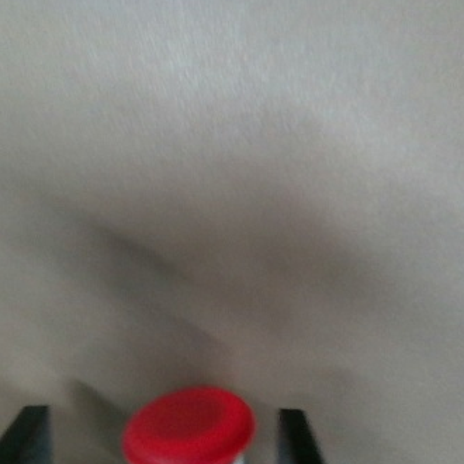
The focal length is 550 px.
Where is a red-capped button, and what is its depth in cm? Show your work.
Location: (189, 435)
Edges: (124, 434), (252, 434)
Size in pixels = 252 - 124 = 128 px
Real size: about 3.7 cm
Distance from the camera = focal length * real size / size in pixels = 550 * 3.7 / 128 = 15.9 cm
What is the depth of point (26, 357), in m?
0.175
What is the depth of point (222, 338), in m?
0.171
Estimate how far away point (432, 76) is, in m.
0.155
